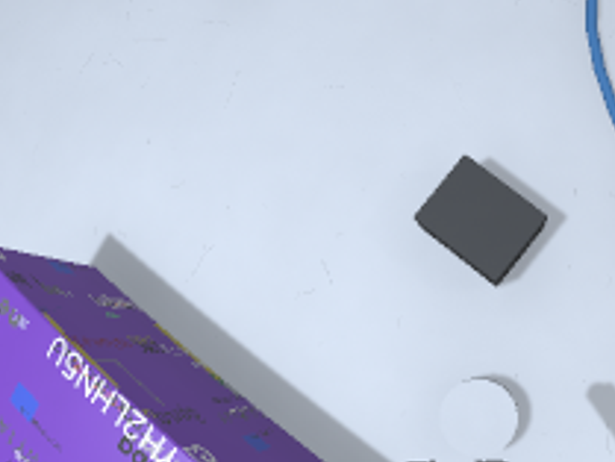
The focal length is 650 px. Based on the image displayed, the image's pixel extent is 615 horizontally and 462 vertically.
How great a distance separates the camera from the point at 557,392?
259 millimetres

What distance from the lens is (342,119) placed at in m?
0.312

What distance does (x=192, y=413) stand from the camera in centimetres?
24.4

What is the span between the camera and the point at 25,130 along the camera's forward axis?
377mm

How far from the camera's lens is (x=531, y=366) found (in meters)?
0.265

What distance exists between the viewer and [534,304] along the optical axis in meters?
0.269

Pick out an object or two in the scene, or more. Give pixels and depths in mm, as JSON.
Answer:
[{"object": "cap", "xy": [478, 416], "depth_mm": 253}, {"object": "block", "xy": [481, 219], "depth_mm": 258}]
